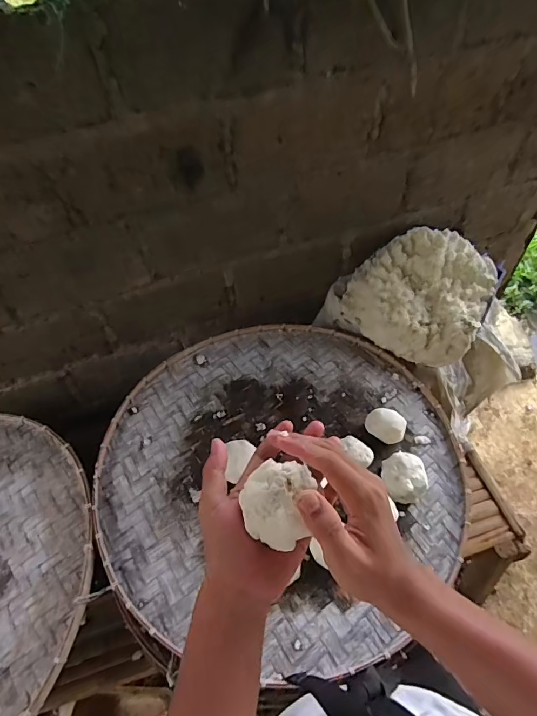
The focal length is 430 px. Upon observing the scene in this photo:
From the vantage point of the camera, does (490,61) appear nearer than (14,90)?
No

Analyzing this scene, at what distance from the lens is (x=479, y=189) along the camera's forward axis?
112.2 centimetres

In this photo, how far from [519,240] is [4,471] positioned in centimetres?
152.6

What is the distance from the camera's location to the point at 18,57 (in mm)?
601

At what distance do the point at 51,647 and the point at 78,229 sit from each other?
72.9 cm

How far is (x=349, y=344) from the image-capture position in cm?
104.6

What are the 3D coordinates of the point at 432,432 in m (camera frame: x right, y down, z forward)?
(0.343, 0.156, 0.893)

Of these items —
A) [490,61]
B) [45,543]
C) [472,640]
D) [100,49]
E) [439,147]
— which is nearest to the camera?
[472,640]

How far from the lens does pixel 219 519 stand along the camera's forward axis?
0.368 meters

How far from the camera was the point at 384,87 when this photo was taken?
818 millimetres

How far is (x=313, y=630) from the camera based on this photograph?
674 millimetres

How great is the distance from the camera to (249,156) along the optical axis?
0.852 m

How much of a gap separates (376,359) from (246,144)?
547mm

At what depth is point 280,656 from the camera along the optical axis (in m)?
0.651

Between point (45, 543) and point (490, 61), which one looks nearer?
point (45, 543)

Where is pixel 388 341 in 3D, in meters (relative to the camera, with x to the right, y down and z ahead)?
(0.284, -0.039, 1.012)

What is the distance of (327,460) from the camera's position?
1.102 ft

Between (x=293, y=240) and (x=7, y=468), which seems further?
(x=293, y=240)

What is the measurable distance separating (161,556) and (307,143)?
2.757ft

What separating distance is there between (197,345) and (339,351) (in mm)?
347

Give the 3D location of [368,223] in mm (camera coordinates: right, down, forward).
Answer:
(253, -339, 1078)

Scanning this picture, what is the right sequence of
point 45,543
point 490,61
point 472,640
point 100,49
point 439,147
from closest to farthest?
point 472,640
point 100,49
point 45,543
point 490,61
point 439,147

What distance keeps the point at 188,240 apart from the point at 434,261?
0.573 meters
